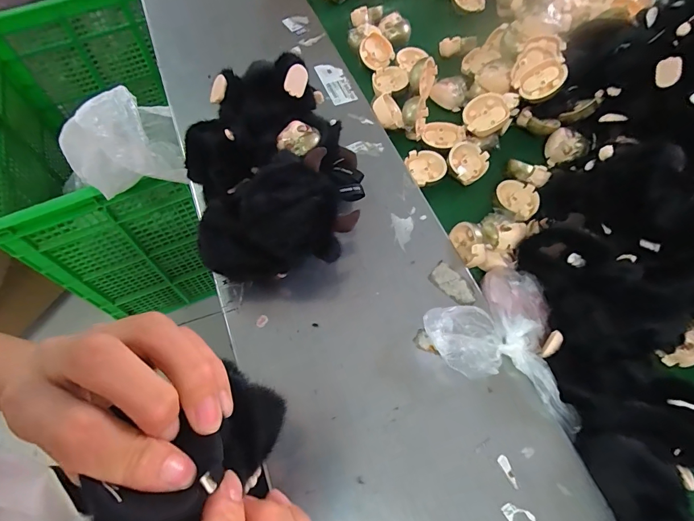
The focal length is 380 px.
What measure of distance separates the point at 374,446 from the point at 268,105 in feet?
1.05

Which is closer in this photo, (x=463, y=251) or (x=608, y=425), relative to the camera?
(x=608, y=425)

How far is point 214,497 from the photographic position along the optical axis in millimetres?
147

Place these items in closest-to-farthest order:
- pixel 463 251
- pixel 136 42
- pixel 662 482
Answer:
pixel 662 482 < pixel 463 251 < pixel 136 42

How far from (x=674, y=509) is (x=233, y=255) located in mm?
365

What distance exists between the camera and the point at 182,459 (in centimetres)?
14.1

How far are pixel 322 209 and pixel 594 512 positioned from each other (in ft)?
1.02

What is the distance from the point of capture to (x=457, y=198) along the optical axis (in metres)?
0.47

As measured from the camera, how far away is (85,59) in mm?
964

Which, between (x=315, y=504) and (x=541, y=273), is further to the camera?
(x=541, y=273)

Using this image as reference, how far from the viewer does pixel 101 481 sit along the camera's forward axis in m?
0.12

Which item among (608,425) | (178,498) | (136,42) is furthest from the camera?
(136,42)

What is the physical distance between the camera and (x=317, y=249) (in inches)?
12.92

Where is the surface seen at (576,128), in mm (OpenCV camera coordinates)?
(273, -158, 499)

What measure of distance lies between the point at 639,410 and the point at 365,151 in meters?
0.35

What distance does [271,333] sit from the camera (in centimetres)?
34.4

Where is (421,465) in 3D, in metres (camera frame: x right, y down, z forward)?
(0.057, 0.164, 0.301)

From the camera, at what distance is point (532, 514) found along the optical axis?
29.0 centimetres

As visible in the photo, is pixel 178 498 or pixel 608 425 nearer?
pixel 178 498

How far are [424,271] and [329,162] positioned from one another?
140 millimetres

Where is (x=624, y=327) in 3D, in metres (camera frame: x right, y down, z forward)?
(0.205, 0.051, 0.305)

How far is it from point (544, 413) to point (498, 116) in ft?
1.08

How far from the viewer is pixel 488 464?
30.5 centimetres
